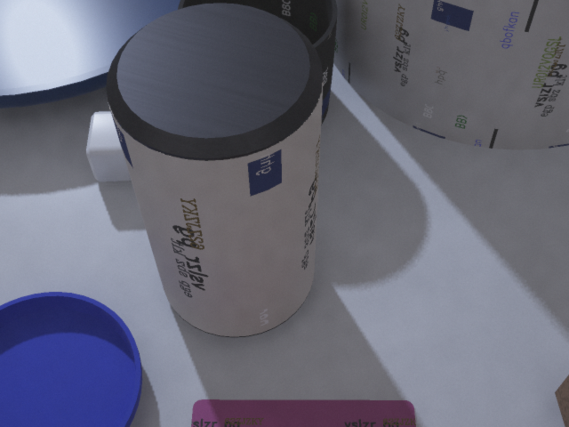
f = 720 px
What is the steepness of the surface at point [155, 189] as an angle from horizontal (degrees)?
90 degrees.
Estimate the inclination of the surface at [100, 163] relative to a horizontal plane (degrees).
90 degrees.
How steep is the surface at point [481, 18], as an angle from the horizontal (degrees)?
88 degrees.
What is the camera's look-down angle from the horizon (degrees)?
55 degrees.
